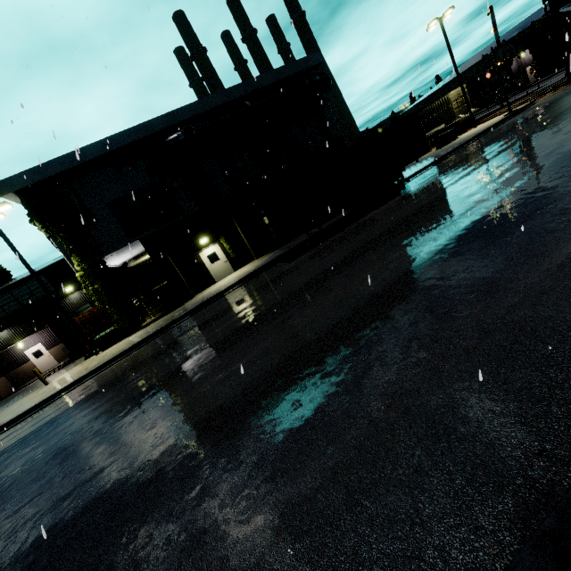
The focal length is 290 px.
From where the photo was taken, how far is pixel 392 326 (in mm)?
4750

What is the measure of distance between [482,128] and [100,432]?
1257 inches

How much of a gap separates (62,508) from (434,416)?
6163mm

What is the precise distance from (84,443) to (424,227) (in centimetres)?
1084

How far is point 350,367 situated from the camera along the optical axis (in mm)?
4352

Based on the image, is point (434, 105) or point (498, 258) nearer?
point (498, 258)

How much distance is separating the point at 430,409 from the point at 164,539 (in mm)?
3308

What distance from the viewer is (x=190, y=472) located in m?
4.03

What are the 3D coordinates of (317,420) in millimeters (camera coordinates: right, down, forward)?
(410, 1749, 3695)

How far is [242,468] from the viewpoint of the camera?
3602 millimetres

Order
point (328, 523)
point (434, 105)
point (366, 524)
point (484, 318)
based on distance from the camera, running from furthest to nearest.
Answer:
point (434, 105) → point (484, 318) → point (328, 523) → point (366, 524)

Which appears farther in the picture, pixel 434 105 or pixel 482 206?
pixel 434 105

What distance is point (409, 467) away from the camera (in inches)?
102

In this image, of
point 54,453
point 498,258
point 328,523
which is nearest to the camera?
point 328,523

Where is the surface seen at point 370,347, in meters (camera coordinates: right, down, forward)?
(1.35, 0.99, 4.54)

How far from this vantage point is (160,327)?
1495 centimetres

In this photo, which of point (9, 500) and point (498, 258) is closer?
point (498, 258)

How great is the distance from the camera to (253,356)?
6.49 metres

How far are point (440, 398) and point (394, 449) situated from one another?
29.8 inches

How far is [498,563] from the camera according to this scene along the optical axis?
1.80m

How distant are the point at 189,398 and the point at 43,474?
3922 mm

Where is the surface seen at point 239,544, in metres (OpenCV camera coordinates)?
(-0.44, 2.49, 2.74)

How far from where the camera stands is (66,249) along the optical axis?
55.2 ft
